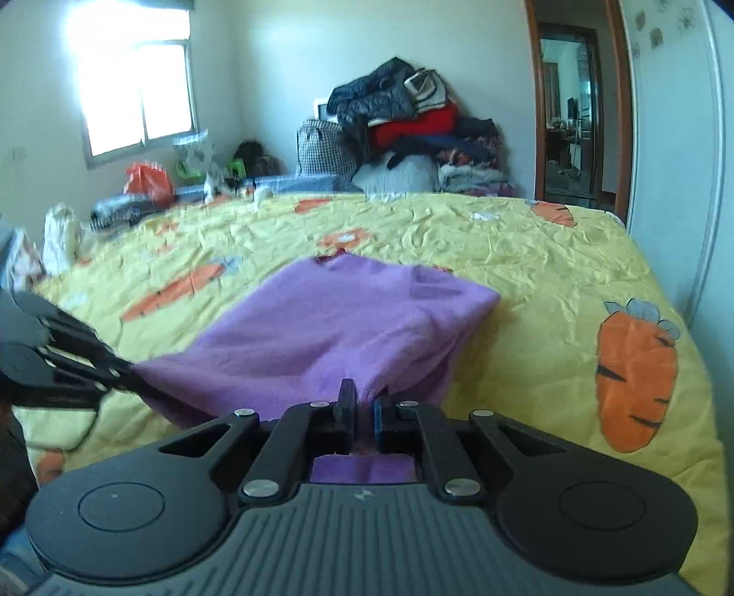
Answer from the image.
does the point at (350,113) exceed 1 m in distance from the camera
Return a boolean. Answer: True
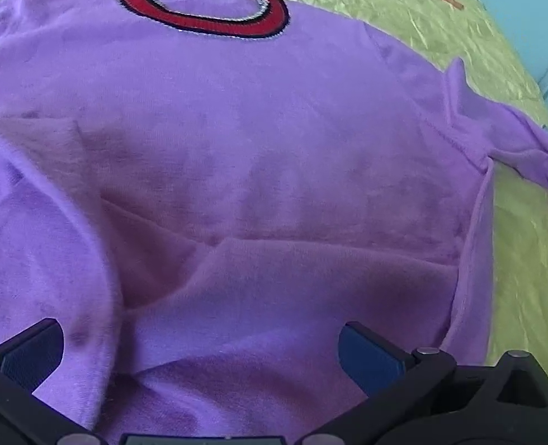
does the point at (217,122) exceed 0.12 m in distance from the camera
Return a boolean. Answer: True
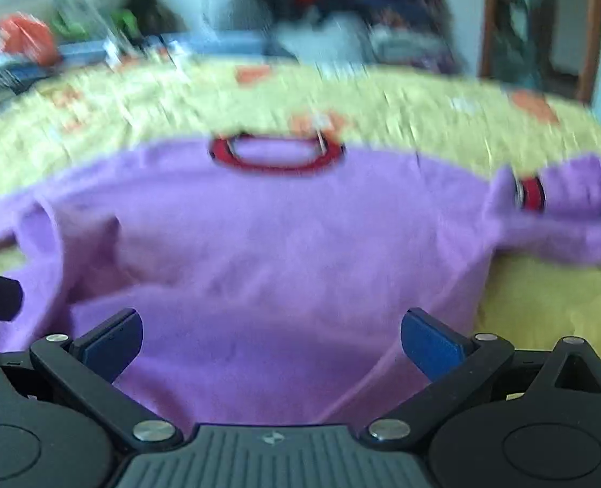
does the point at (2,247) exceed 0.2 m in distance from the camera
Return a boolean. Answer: True
